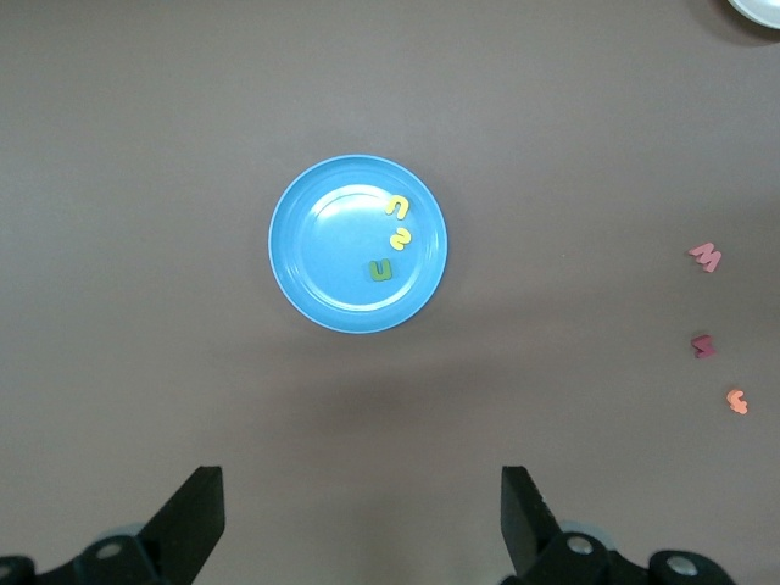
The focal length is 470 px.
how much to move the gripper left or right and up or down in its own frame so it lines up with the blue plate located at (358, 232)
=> left: 1.2 inches / up: 4.1 inches
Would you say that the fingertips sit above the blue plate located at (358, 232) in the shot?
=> no
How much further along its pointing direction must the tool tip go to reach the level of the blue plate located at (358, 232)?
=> 15.2 inches
